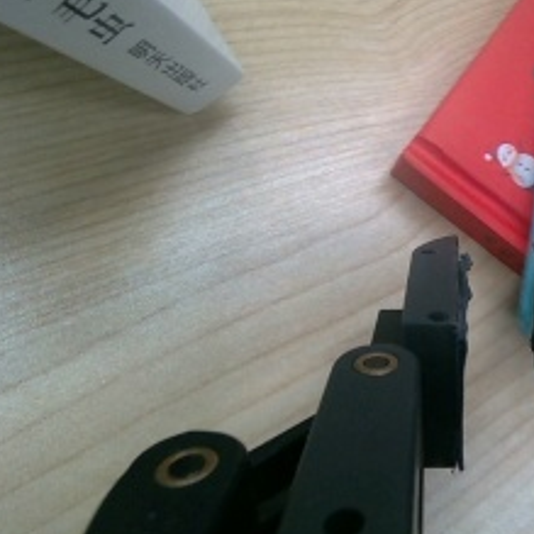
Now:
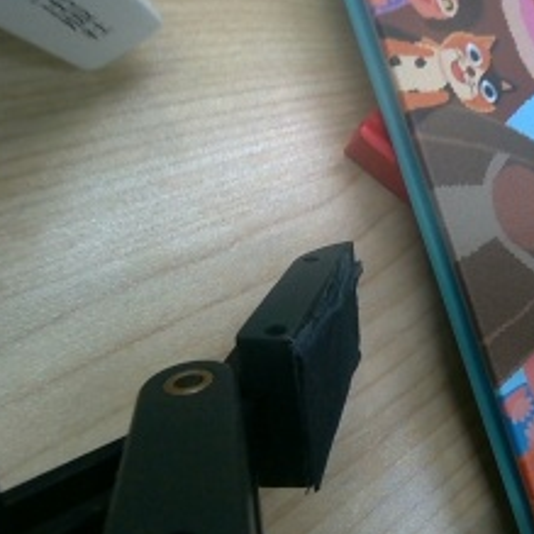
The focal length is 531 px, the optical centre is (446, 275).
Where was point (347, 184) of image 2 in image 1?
[393, 200]
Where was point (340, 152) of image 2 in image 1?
[386, 173]
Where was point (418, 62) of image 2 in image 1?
moved
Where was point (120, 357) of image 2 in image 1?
[208, 340]
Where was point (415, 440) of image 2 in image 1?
hidden
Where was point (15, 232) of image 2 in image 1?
[134, 241]
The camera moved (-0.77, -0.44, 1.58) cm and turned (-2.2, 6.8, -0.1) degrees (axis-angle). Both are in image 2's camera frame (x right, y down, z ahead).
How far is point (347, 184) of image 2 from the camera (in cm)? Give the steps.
Match in image 1: (393, 200)
Lens distortion: small
With the camera's turn undone = (393, 200) rotated by (2.2, -6.8, 0.1) degrees = (328, 177)
Shift in x = 328 − 347 = -19 px
Pixels from centre = 328 − 446 = -118 px
Depth = (focal length × move right − pixels from centre × move ahead) ÷ shift = (531 × (-0.77) − (-118) × 1.58) ÷ (-19) = (-408.87 − (-186.44)) ÷ (-19) = -222.43 ÷ (-19) = 11.7 cm
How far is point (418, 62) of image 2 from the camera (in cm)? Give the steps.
Match in image 1: it moved, so can't triangulate
Estimated depth ≈ 10.0 cm
